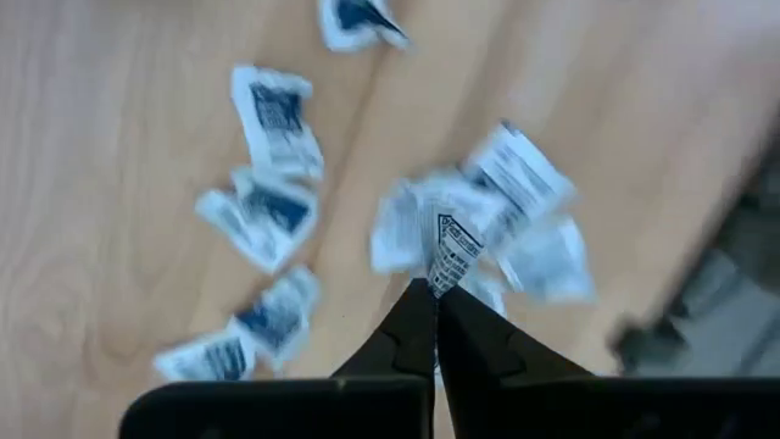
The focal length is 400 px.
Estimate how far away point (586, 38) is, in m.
0.18
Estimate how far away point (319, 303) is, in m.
0.21
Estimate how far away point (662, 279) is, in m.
0.24
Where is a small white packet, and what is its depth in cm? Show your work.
Position in the image: (269, 92)
Opposite edges: (268, 70), (285, 175)
Apparent size = sqrt((285 - 268)^2 + (175 - 70)^2) = 106 px
True size: about 4.5 cm
Depth = focal length * true size / apparent size = 400 * 4.5 / 106 = 17.0 cm
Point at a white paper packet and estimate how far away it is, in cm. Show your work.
Position in the image: (215, 359)
Opposite edges: (155, 356), (253, 354)
Apparent size = sqrt((253 - 155)^2 + (356 - 354)^2) = 98 px
True size: about 5.0 cm
Depth = focal length * true size / apparent size = 400 * 5.0 / 98 = 20.4 cm
